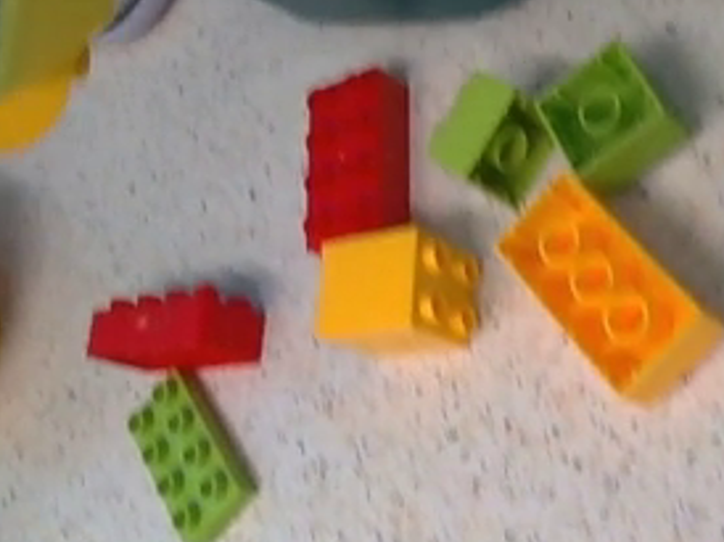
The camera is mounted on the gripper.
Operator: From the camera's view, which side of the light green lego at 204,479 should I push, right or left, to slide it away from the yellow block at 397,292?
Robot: Right.
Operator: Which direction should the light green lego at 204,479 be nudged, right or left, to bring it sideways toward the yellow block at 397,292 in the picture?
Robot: Right.
